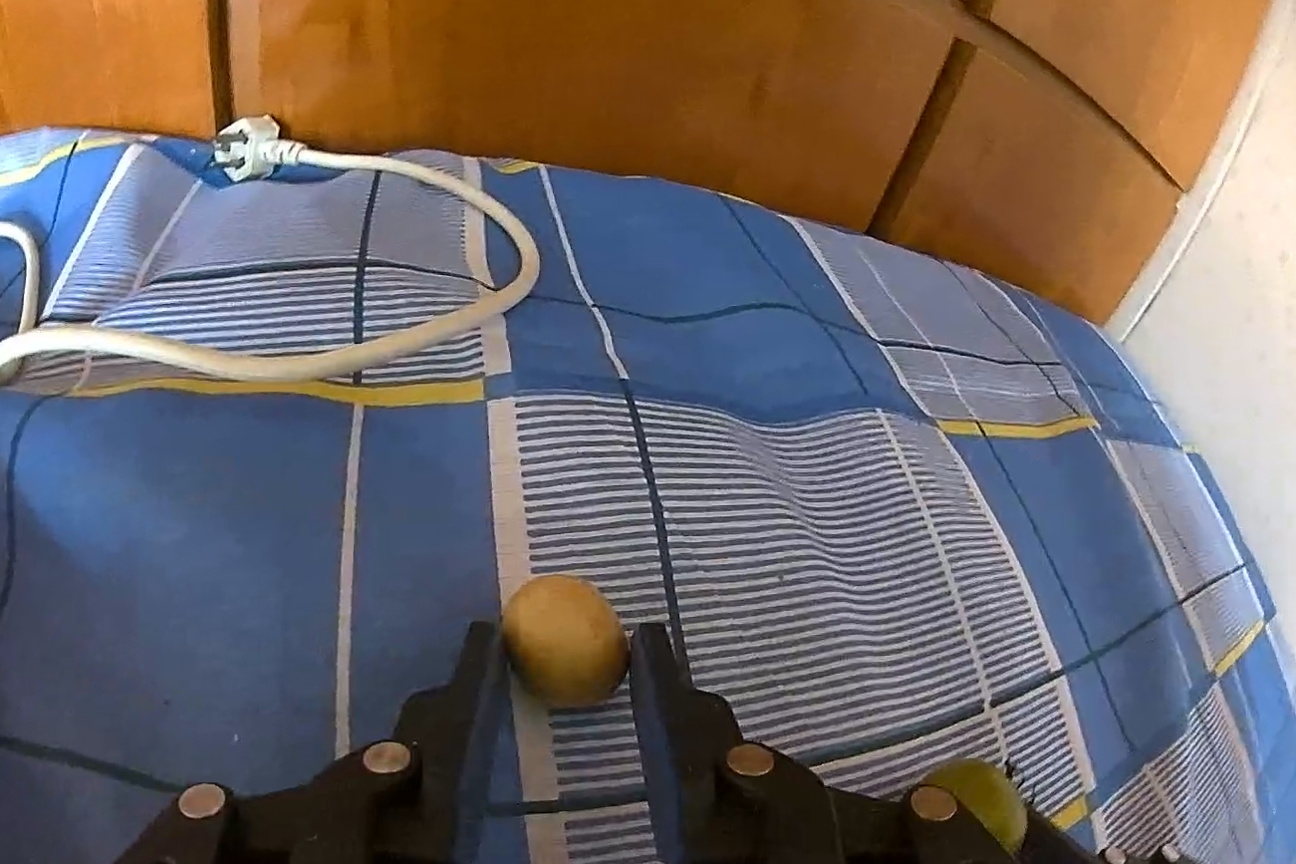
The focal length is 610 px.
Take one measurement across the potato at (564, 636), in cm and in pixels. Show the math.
Real size: about 2.8 cm
Opposite edges: (545, 575), (587, 707)
Size in the image = sqrt((587 - 545)^2 + (707 - 575)^2) = 139 px
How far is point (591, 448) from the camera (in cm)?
16.3
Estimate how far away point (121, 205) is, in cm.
18.1
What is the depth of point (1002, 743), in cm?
12.9
